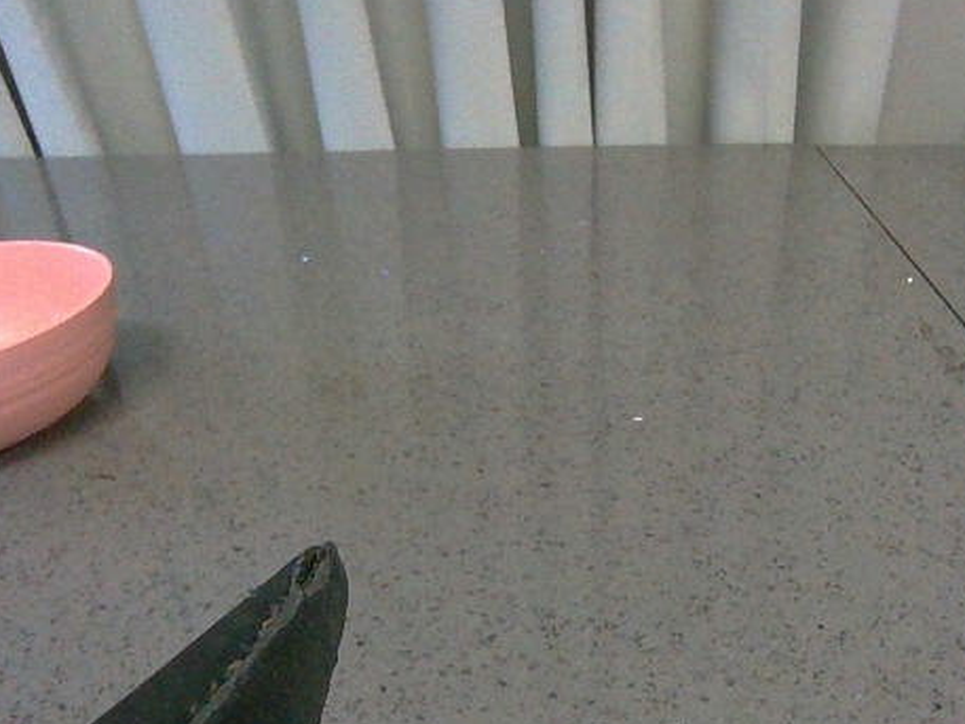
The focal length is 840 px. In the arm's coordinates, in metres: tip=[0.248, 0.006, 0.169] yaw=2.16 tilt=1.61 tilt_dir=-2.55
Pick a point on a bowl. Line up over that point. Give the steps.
Bowl: at (15, 315)
Where the gripper would land: below the image
Gap right in the image: about -0.283 m
Gap up in the image: about 0.277 m
Image right, in the arm's axes = (cos(yaw), sin(yaw)) = (cos(2.16), sin(2.16)) = (-0.556, 0.831)
Image up, in the arm's axes = (-sin(yaw), cos(yaw)) = (-0.831, -0.556)
Move = gap right * image right + gap up * image up = -0.283 * (-0.556, 0.831) + 0.277 * (-0.831, -0.556) = (-0.073, -0.389) m
Goal = tip + move = (0.248, 0.006) + (-0.073, -0.389) = (0.175, -0.383) m
Distance to move = sqrt((-0.073)^2 + (-0.389)^2) = 0.396 m
Lined up before moving (within 0.02 m)? 0.396 >= 0.02, so no
